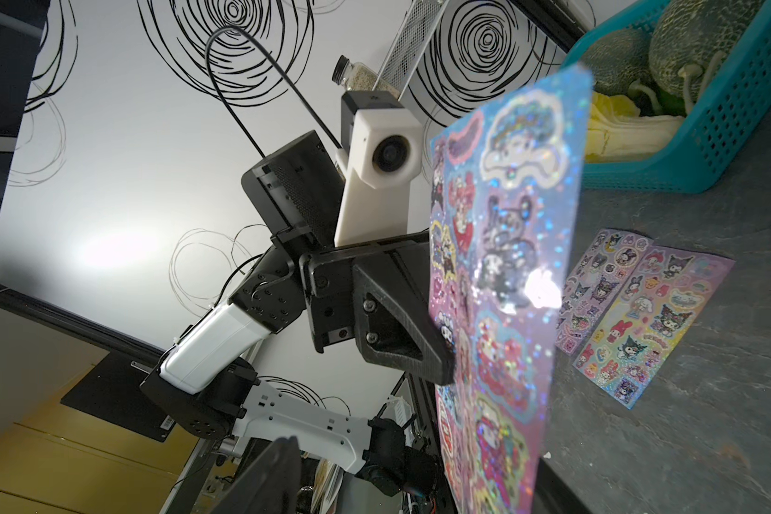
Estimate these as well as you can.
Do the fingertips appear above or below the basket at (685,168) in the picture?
Below.
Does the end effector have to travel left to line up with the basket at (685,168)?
No.
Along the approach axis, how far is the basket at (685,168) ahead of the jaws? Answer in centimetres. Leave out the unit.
27.3
